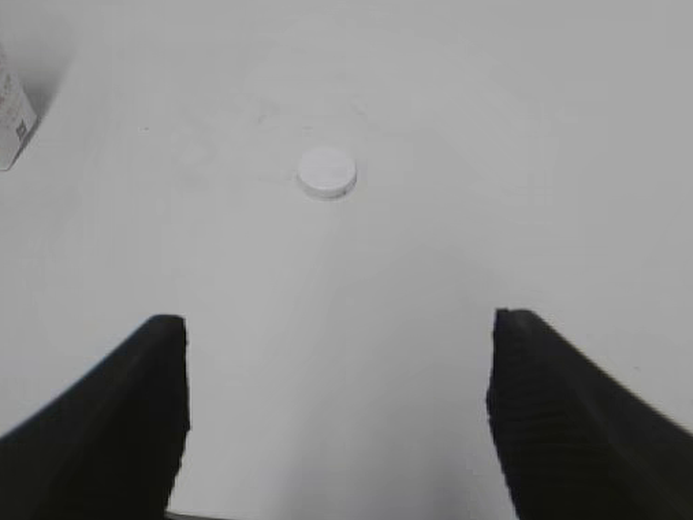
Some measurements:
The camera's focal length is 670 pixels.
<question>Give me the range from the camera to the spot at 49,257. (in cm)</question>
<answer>40.4</answer>
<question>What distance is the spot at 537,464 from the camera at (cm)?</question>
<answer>10.0</answer>
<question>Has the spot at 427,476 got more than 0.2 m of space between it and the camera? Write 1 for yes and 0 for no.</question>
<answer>1</answer>
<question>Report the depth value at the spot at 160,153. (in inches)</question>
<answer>17.8</answer>
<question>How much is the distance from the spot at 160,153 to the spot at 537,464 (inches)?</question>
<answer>15.7</answer>
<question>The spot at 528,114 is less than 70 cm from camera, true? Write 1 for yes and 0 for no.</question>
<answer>1</answer>
